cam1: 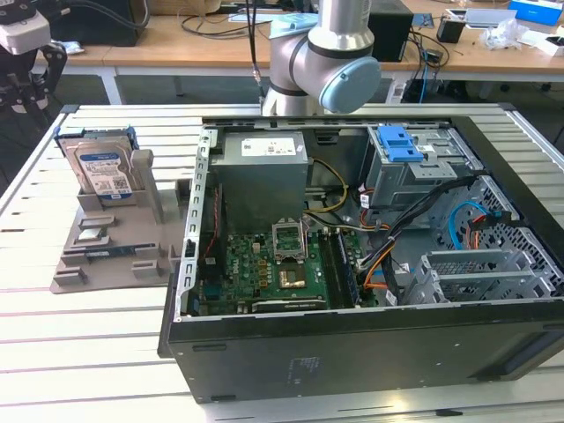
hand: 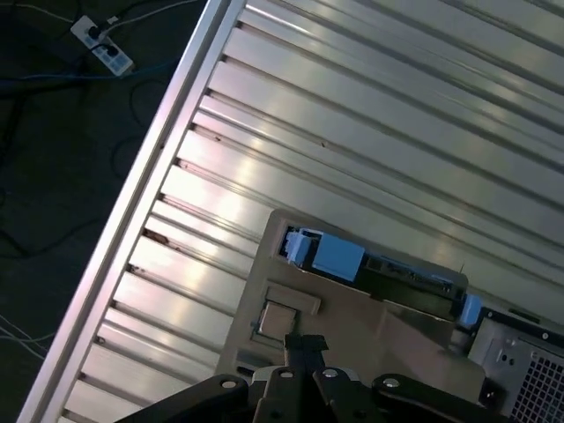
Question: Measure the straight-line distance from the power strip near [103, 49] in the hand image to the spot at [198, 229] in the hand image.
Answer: Straight line: 1.114 m.

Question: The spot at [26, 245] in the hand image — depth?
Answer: The camera is 1.167 m from the spot at [26, 245] in the hand image.

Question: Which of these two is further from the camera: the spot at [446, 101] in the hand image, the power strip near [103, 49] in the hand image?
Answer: It would be the power strip near [103, 49] in the hand image.

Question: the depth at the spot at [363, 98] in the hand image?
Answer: Its depth is about 0.368 m.

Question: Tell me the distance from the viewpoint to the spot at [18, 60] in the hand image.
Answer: The depth is 1.145 m.

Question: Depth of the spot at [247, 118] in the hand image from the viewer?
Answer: About 0.365 m from the camera.

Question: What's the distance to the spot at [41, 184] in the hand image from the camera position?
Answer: The depth is 1.169 m.

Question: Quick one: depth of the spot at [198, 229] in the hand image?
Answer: About 0.360 m from the camera.

